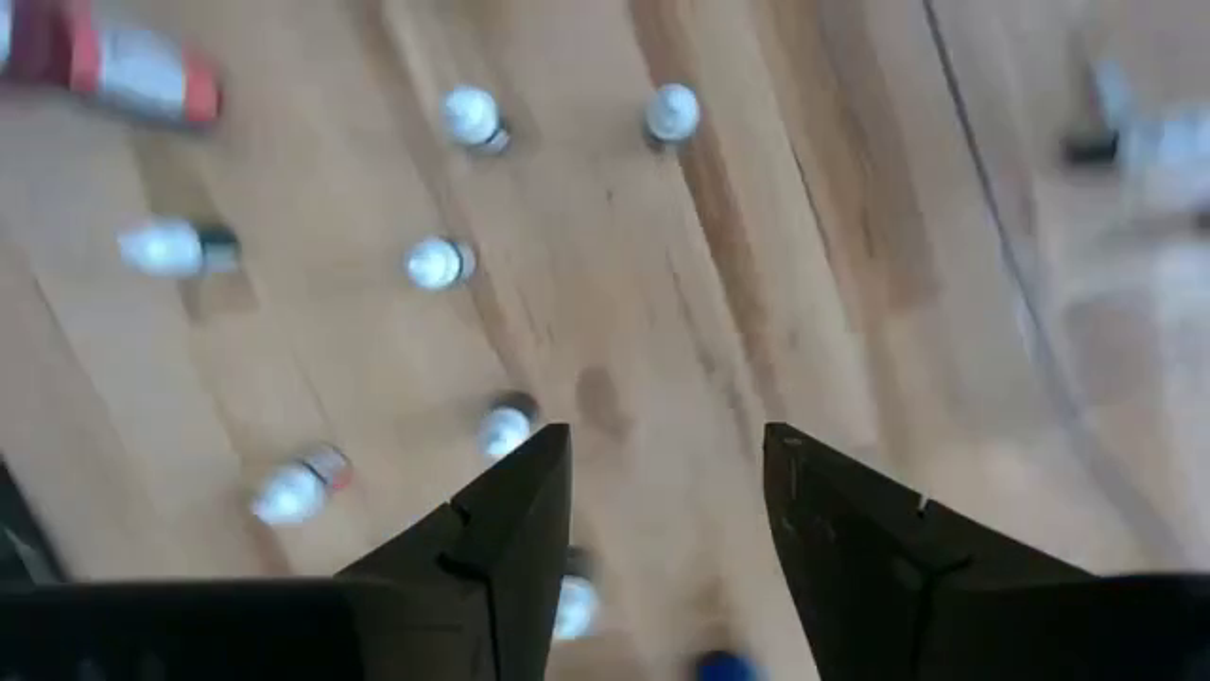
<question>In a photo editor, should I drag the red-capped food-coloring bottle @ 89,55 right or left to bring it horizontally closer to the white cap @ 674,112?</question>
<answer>Right</answer>
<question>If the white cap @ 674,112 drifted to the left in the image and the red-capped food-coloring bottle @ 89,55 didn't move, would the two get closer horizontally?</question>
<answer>Yes</answer>
